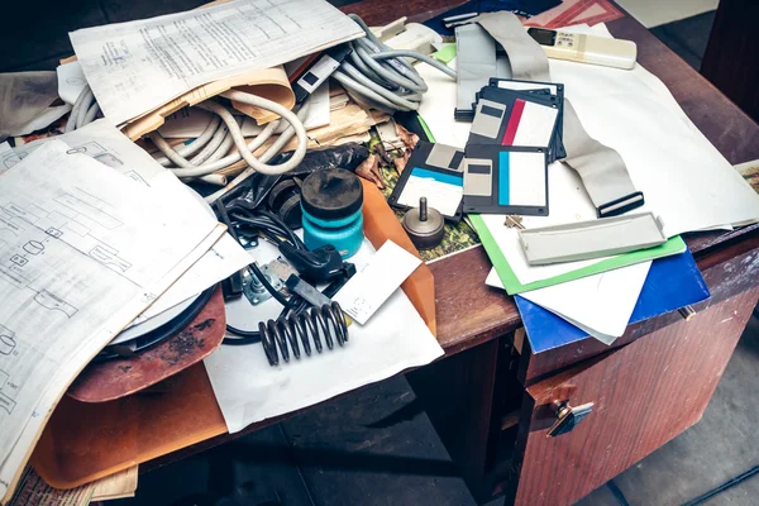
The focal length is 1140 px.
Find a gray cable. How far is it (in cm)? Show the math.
Position in the image: (240, 141)
Opposite edges: (163, 153), (304, 128)
Size in the image = √((304 - 163)² + (153 - 128)²) = 143 px
True size ≈ 14.8 cm
Distance = focal length × true size / size in the image = 1140 × 14.8 / 143 = 118.0 cm
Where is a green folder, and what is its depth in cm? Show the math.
Position in the image: (563, 277)
Opposite edges: (480, 237), (684, 249)
Size in the image = √((684 - 480)² + (249 - 237)²) = 204 px
True size ≈ 20.7 cm
Distance = focal length × true size / size in the image = 1140 × 20.7 / 204 = 115.7 cm
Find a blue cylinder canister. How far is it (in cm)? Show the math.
Position in the image: (333, 210)
Opposite edges: (328, 168), (343, 257)
Size in the image = √((343 - 328)² + (257 - 168)²) = 90 px
True size ≈ 8.9 cm
Distance = focal length × true size / size in the image = 1140 × 8.9 / 90 = 112.7 cm
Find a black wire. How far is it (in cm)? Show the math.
Position in the image: (277, 238)
Opposite edges: (258, 210), (259, 342)
Size in the image = √((259 - 258)² + (342 - 210)²) = 132 px
True size ≈ 13.4 cm
Distance = focal length × true size / size in the image = 1140 × 13.4 / 132 = 115.7 cm
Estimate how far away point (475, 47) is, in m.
1.34
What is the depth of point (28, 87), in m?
1.28
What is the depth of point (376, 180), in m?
1.22
